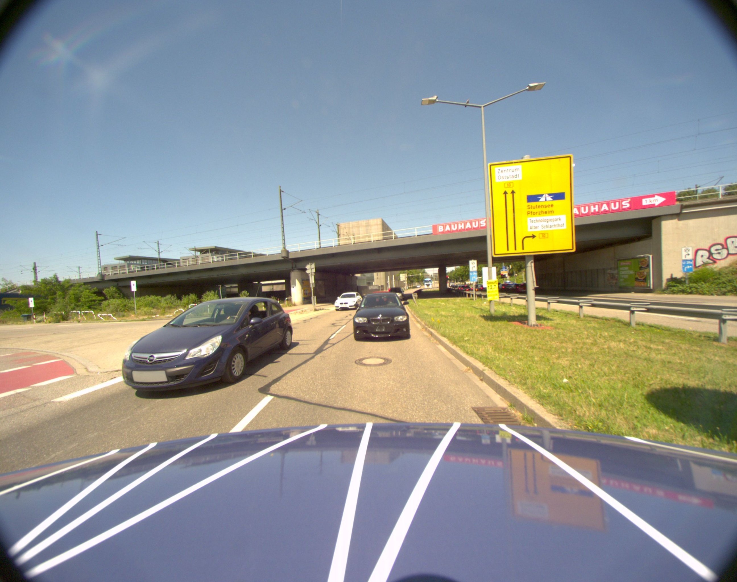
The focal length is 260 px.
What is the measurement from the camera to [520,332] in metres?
7.91

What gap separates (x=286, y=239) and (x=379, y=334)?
28.6 m

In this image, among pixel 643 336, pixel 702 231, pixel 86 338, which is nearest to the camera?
pixel 643 336

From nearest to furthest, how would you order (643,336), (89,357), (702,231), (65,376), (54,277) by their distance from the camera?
(65,376)
(643,336)
(89,357)
(702,231)
(54,277)

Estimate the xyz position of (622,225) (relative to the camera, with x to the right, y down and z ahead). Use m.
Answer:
(21.86, -5.89, 22.42)

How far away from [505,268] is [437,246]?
52564mm

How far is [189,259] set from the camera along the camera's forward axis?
3997cm

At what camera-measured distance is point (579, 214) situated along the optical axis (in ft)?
71.4

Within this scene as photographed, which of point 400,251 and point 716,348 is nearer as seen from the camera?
point 716,348

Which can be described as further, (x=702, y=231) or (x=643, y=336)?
(x=702, y=231)

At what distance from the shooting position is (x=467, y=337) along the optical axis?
280 inches

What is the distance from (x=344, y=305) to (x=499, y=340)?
1478cm

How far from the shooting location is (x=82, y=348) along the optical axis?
395 inches

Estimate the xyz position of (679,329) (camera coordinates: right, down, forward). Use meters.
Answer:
(9.97, 1.14, 8.32)

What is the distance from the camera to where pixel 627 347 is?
18.6 ft

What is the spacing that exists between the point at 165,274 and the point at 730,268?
2577 inches

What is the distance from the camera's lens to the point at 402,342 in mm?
7812

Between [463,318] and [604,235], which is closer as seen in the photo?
[463,318]

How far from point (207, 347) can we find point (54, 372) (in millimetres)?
5902

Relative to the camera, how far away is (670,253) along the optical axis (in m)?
19.8

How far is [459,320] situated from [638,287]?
23.0 metres

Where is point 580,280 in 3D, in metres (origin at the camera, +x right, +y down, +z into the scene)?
(25.67, -1.60, 31.63)

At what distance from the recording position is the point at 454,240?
27.6 meters
